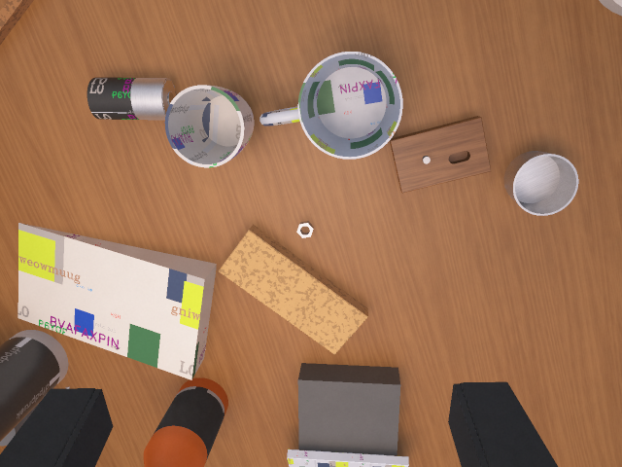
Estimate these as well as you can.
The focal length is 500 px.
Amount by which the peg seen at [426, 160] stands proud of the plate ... 6mm
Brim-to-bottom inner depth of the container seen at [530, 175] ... 29mm
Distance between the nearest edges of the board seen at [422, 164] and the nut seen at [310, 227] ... 81mm
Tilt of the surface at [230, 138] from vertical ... 90 degrees
